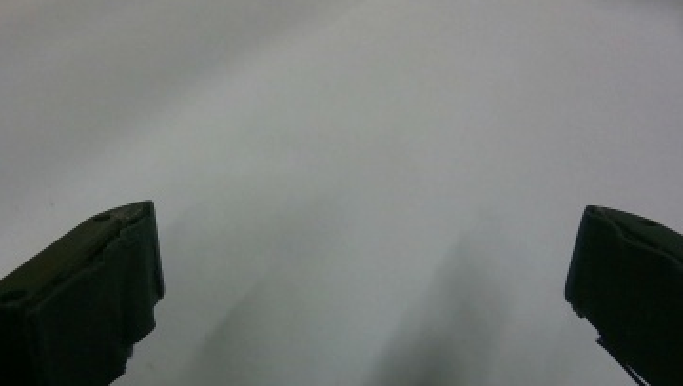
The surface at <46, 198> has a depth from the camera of 12.7 centimeters.
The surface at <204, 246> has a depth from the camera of 12.7 centimeters.
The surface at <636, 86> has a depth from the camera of 20.9 centimeters.
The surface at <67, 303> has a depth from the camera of 5.8 centimeters.
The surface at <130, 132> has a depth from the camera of 14.7 centimeters.
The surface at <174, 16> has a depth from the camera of 18.8 centimeters.
